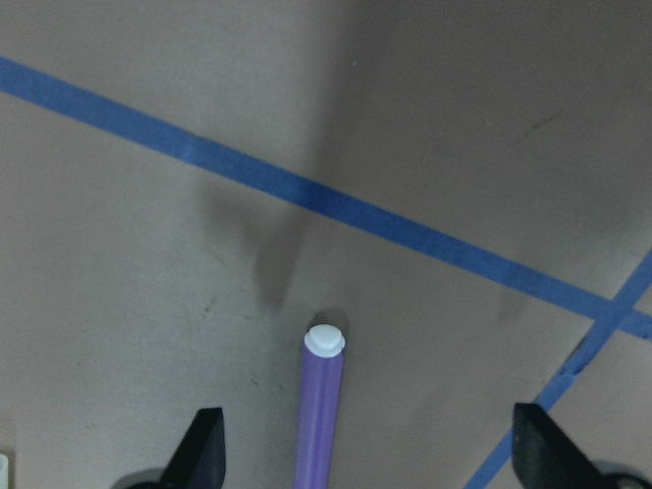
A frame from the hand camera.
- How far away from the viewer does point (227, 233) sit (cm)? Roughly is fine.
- Roughly 16cm from the viewpoint.
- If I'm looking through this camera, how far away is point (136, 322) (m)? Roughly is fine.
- Approximately 0.18m.
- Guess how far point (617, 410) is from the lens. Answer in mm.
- Close to 208mm.
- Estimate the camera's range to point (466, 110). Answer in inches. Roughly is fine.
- I'd say 6in.
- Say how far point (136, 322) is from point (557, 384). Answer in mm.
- Somewhere around 173mm.
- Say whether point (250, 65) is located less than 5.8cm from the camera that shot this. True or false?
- false
